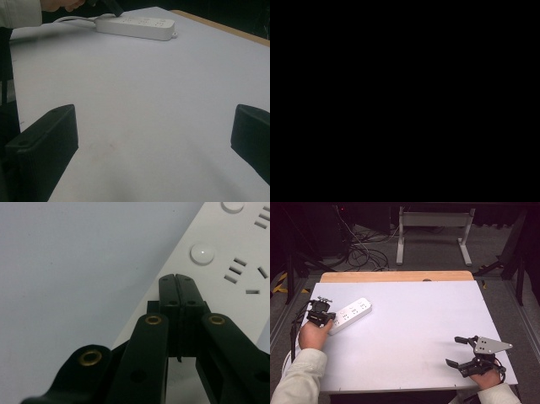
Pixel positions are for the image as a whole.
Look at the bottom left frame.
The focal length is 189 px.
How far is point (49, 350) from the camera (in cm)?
13.8
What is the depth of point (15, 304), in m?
0.149
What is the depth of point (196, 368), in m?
0.081
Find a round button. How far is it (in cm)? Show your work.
Position in the image: (202, 253)
Opposite edges: (189, 254), (214, 254)
Size in the image = 214 - 189 = 25 px
Physical size: about 1.5 cm
Distance from the camera = focal length * physical size / size in the image = 189 * 1.5 / 25 = 11.3 cm
